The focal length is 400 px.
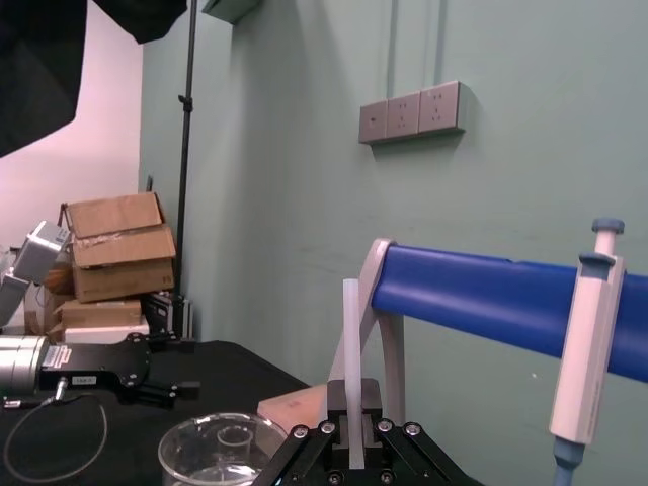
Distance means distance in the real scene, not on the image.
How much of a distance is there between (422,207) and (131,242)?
1371mm

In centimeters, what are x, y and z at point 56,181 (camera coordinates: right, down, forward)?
(-155.1, -38.7, 225.4)

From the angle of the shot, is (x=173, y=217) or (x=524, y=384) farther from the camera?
(x=173, y=217)

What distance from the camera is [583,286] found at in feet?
0.829

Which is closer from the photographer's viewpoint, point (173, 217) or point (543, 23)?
point (543, 23)

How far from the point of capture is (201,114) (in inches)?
68.80

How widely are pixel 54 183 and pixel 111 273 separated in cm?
95.6

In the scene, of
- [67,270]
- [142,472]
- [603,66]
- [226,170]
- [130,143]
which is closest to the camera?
[142,472]

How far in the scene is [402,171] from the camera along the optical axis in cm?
89.0

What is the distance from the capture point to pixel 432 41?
0.829 m

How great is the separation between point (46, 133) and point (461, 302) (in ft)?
4.068

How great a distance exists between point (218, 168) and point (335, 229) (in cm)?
77.8

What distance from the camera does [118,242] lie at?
5.562 ft

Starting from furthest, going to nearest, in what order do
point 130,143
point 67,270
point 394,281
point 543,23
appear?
point 130,143, point 67,270, point 543,23, point 394,281

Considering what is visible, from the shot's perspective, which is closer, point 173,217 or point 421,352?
point 421,352

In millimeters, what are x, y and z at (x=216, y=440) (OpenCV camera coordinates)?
(-91, 155, 321)

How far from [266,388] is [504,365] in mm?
420

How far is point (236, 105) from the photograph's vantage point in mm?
1496

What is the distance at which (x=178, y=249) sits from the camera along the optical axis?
3.950 ft

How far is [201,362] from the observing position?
0.752 meters

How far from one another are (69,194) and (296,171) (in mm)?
1792

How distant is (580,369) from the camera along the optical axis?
0.242m

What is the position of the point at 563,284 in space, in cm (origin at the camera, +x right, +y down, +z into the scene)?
(17.3, 2.5, 29.1)
